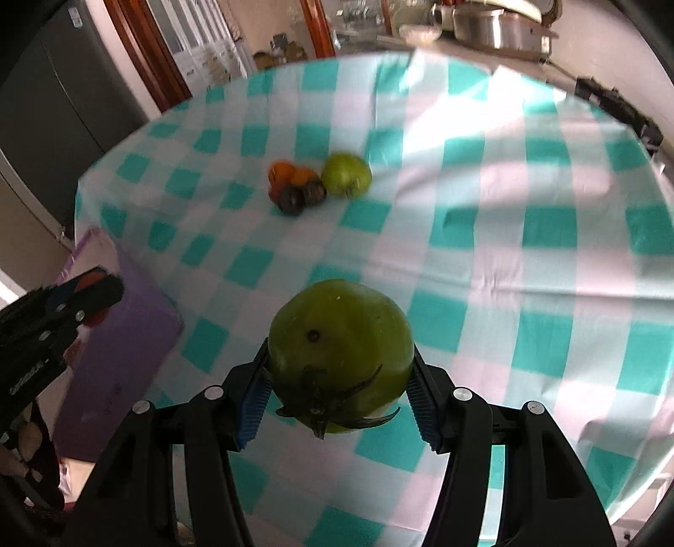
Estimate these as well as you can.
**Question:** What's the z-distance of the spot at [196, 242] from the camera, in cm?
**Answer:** Around 36.1 centimeters

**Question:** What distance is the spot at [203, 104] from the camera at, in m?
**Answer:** Around 0.377 meters

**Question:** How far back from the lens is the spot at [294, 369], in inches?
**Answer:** Around 3.2 inches

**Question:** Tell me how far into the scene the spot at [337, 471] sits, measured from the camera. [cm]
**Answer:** Around 17.6 centimeters

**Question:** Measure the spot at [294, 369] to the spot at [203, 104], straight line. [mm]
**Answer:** Around 542 millimeters

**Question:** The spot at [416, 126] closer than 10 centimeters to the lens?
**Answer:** No

